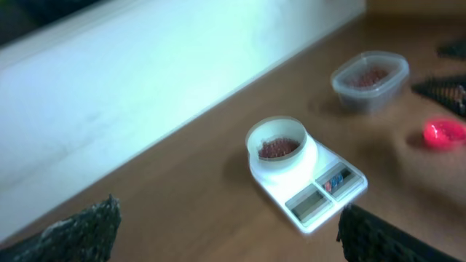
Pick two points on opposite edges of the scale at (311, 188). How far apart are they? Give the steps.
Actual size ≈ 15.9 cm
Edges: (274, 202), (332, 151)
Size in pixels = √((332 − 274)² + (202 − 151)²) = 77 px
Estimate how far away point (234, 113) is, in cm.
73.5
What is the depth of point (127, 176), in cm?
66.9
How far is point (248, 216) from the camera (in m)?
0.460
